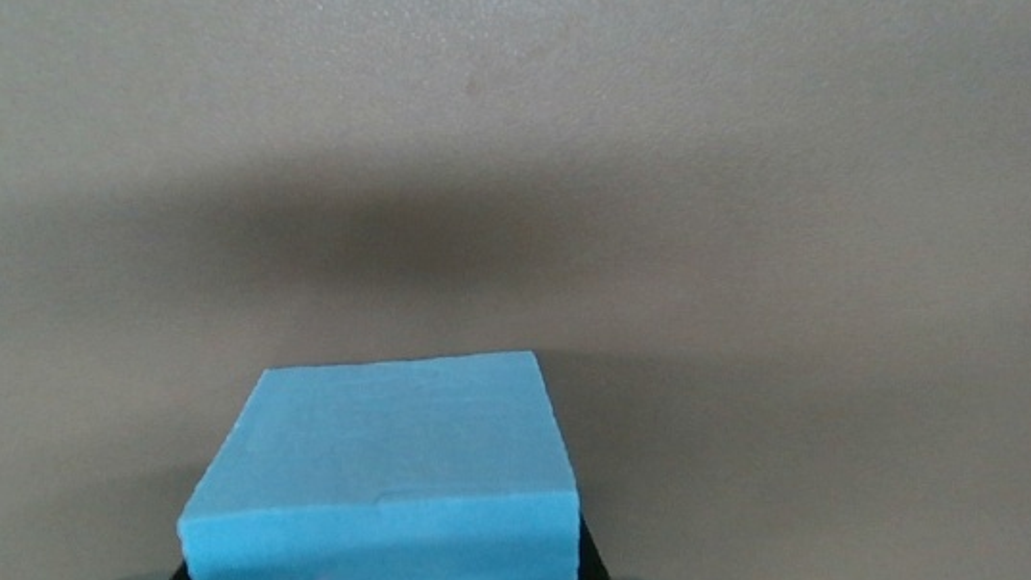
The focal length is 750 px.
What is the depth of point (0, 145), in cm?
14.7
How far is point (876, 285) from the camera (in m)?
0.158
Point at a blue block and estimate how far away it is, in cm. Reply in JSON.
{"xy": [379, 525], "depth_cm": 11.0}
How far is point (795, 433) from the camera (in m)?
0.167
